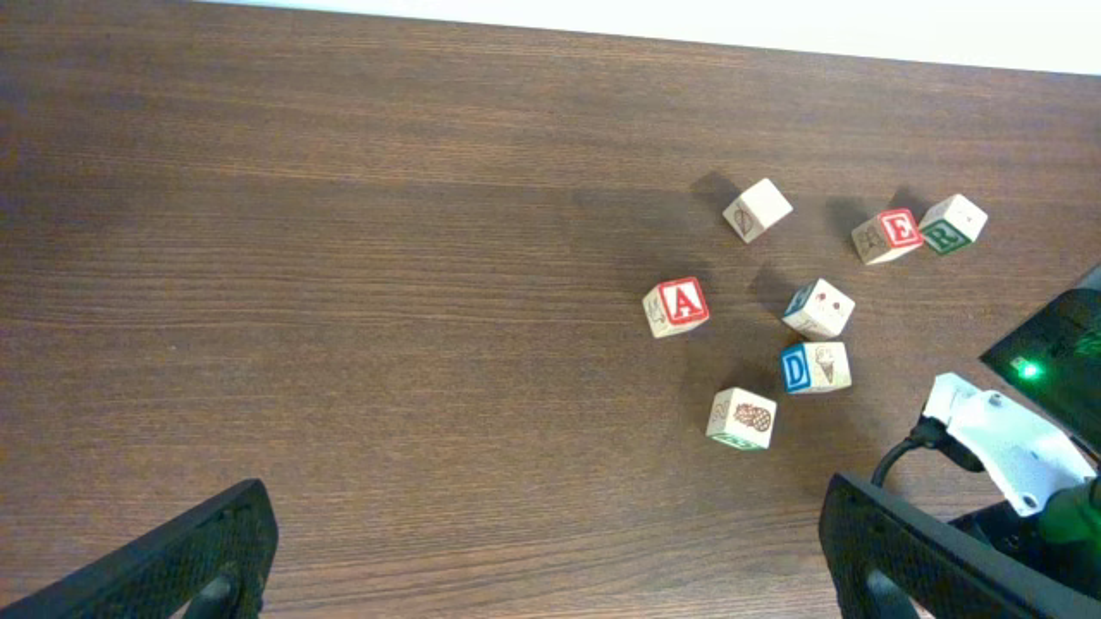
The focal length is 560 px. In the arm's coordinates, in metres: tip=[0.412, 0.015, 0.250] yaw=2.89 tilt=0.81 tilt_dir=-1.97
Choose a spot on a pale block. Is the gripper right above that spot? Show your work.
Pale block: pixel (744, 411)
Going straight down, the gripper lands at: (483, 508)
Gap right in the image ≈ 0.160 m
Gap up in the image ≈ 0.059 m
Image right, in the arm's axes = (cos(yaw), sin(yaw)) = (cos(2.89), sin(2.89)) = (-0.969, 0.249)
Image up, in the arm's axes = (-sin(yaw), cos(yaw)) = (-0.249, -0.969)
Move = gap right * image right + gap up * image up = 0.160 * (-0.969, 0.249) + 0.059 * (-0.249, -0.969) = (-0.170, -0.017) m
New position = tip + move = (0.412, 0.015) + (-0.170, -0.017) = (0.242, -0.002) m
Length of the move = sqrt((-0.170)^2 + (-0.017)^2) = 0.171 m
Lined up (within 0.02 m)? 0.171 >= 0.02, so no
